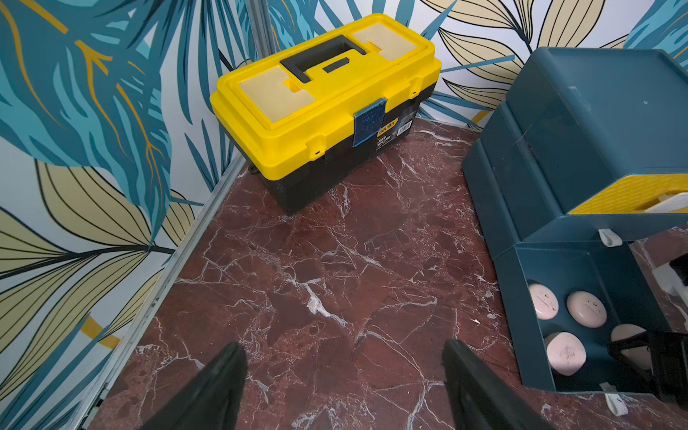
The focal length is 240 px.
- left or right to line up w/ the yellow toolbox at x=319, y=96?
- left
- Determine, in the wrist camera frame, whether the TCP must shift up or down to point straight at the yellow toolbox at x=319, y=96.
- up
- How far does the hand need to go straight ahead to be even with the yellow toolbox at x=319, y=96?
- 11.7 inches
